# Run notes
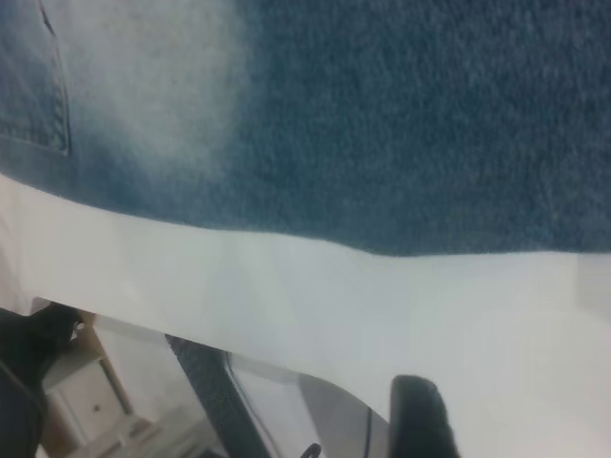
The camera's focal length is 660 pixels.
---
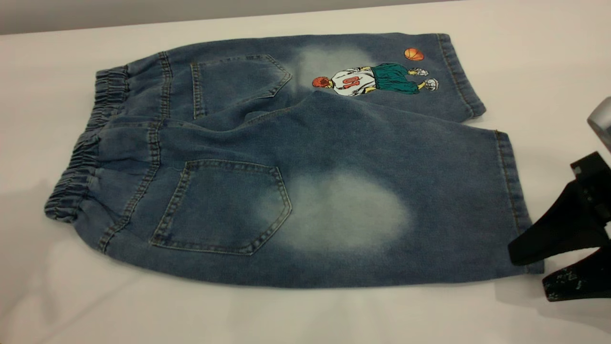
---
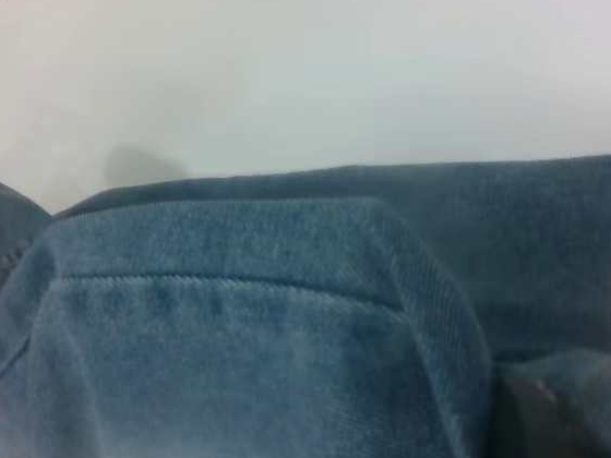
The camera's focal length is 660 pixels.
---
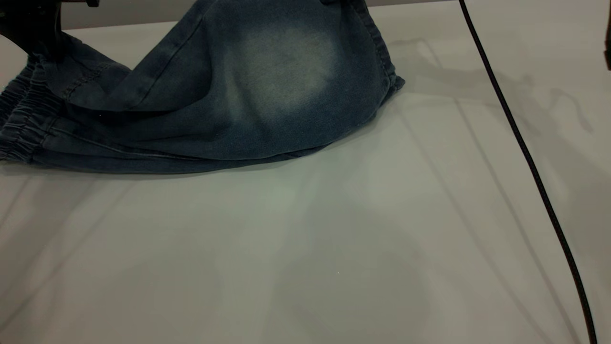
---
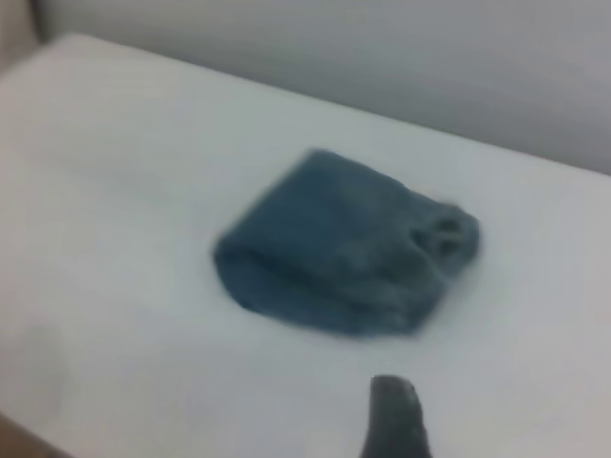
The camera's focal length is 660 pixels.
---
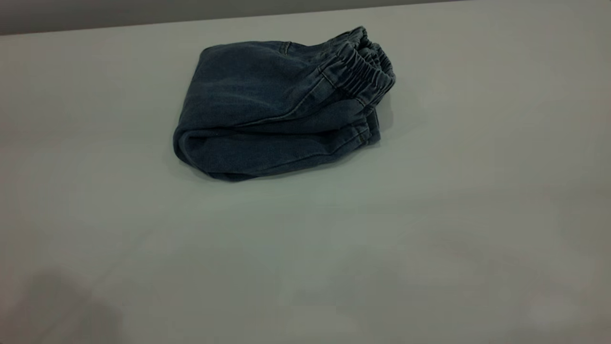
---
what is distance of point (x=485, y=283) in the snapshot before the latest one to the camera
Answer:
71.3 cm
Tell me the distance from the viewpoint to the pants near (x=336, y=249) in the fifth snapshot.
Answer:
68.5 cm
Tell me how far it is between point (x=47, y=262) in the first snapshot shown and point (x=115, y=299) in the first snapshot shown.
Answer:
7.7 cm
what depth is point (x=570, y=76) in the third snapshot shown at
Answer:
31.8 cm
